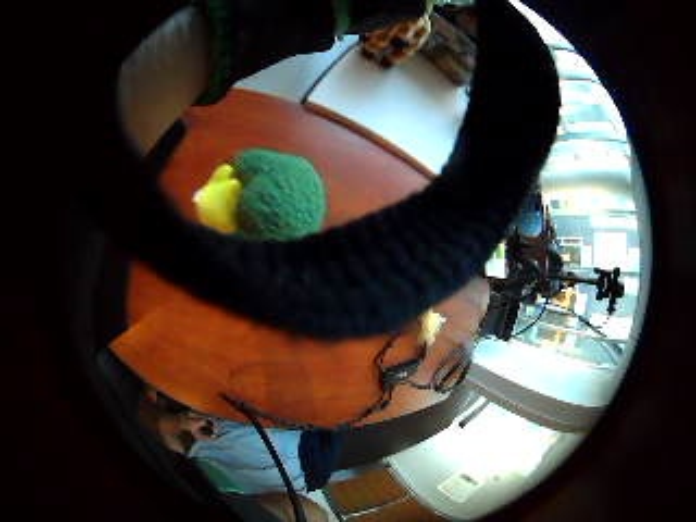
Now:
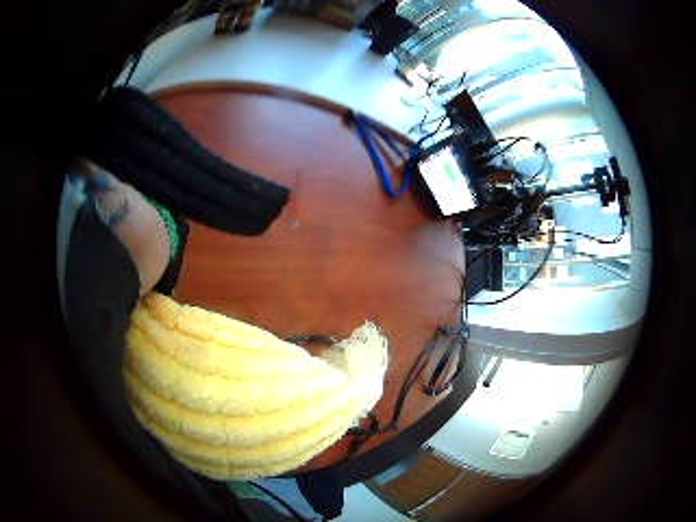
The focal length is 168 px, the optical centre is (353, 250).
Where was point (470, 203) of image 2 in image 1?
[505, 274]
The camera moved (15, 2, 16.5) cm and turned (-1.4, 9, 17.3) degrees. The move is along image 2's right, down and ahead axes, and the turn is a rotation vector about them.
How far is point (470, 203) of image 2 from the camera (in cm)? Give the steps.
In image 1: (505, 274)
Lens distortion: too large to triangulate
Depth: about 24.2 cm
